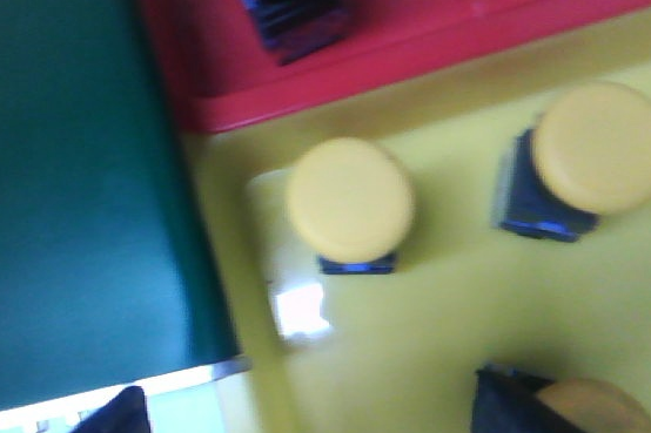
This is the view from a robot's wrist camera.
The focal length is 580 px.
gripper axis vs the yellow tray at pixel (348, 417): inside 50 mm? Yes or no?

no

What about the yellow button at pixel (601, 141), within 60 mm of the jaw tips? Yes or no?

no

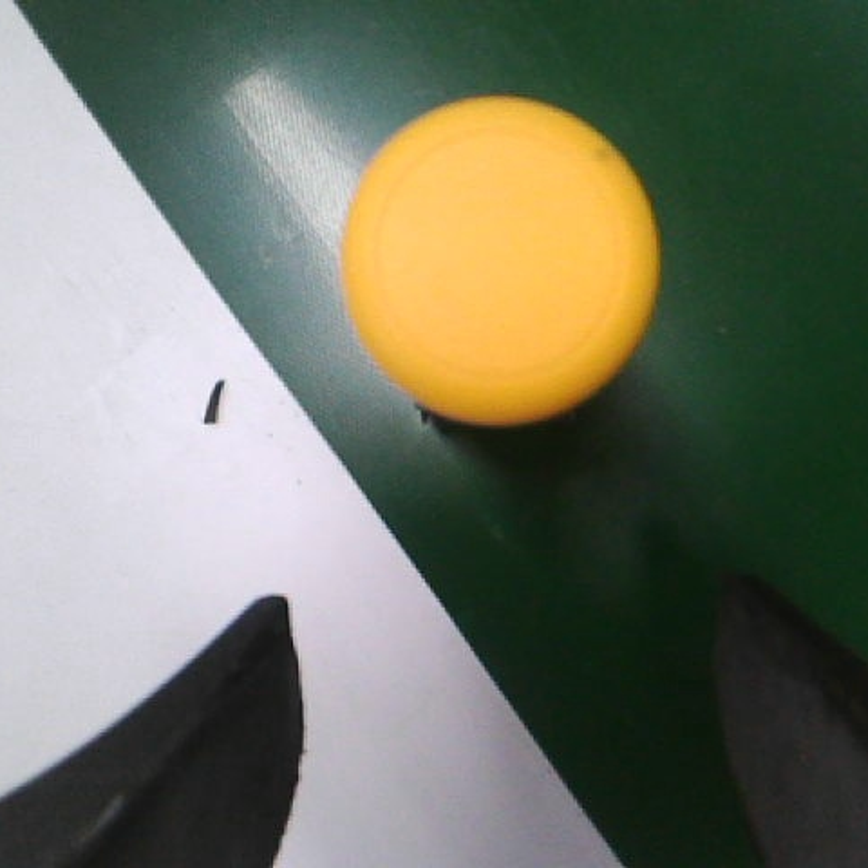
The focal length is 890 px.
What about the yellow button at pixel (501, 234), within 29 mm of the jaw tips? Yes or no?

no

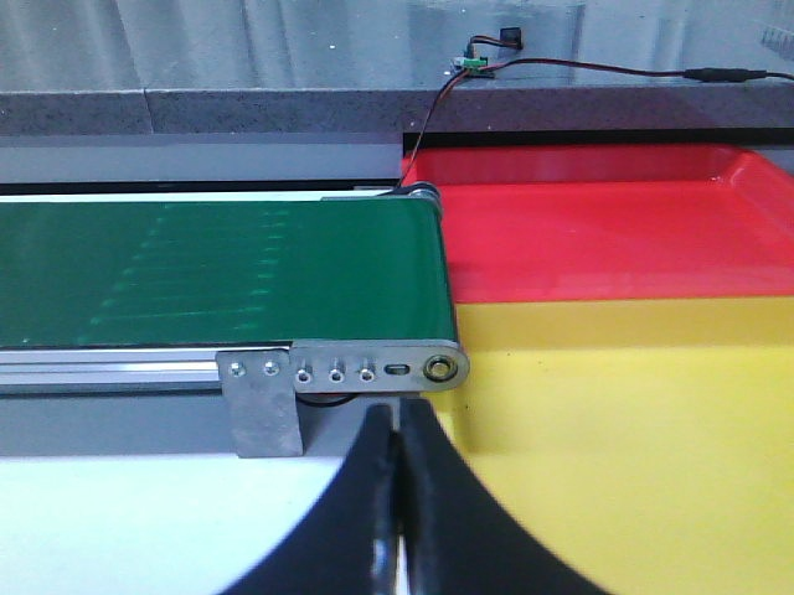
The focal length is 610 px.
What about the yellow tray at pixel (627, 427), within 110 mm of the jaw tips? Yes or no?

no

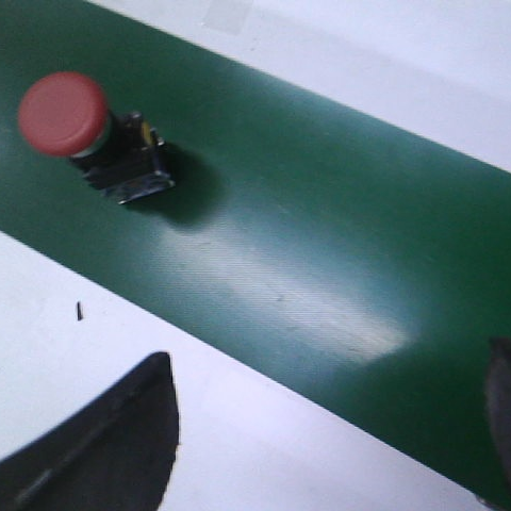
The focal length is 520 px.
What about the red button at pixel (63, 109), within 80 mm of the jaw tips? Yes or no?

no

